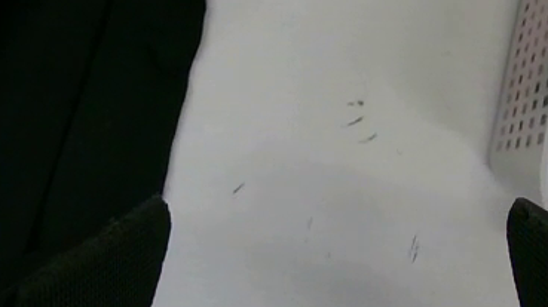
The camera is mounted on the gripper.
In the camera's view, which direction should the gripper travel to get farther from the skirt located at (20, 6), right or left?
right
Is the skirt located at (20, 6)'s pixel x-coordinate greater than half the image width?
no
